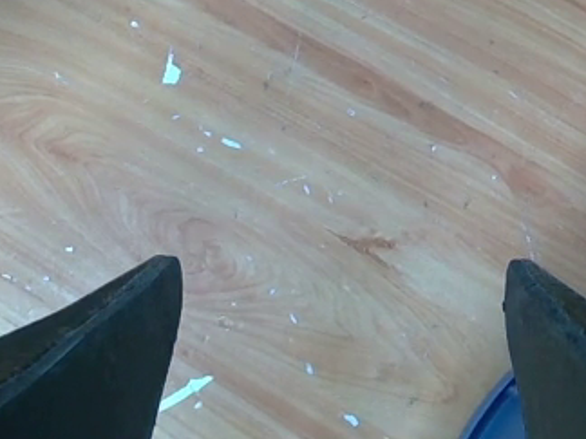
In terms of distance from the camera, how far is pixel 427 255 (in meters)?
0.296

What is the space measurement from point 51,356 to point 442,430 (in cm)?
21.9

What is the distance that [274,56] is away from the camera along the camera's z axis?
31.4 centimetres

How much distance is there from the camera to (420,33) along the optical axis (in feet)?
1.035

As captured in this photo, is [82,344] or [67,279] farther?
[67,279]

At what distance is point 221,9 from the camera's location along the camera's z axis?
0.318m

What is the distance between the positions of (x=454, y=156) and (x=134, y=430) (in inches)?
8.40

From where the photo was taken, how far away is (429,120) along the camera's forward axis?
1.009 feet

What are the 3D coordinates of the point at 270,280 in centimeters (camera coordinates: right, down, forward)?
(-0.9, 2.5, 29.5)

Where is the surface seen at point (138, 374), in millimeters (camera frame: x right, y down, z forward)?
(-27, 27, 128)

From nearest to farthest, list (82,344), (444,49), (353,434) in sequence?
(82,344), (353,434), (444,49)

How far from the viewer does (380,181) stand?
303 mm

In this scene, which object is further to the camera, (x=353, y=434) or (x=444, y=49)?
(x=444, y=49)

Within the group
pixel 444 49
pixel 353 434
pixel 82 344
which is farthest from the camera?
pixel 444 49

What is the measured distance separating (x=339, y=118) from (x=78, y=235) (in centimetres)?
11.9

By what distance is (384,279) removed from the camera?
0.967 ft

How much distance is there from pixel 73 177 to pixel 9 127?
0.035m

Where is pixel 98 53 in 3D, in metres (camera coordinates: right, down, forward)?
(-0.084, -0.073, 0.314)

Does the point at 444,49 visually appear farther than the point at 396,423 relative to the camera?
Yes

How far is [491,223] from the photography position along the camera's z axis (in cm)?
29.9

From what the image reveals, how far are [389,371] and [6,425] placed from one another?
8.63 inches

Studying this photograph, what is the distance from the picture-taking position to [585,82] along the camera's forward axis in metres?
0.311

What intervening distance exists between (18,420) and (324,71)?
0.247 meters
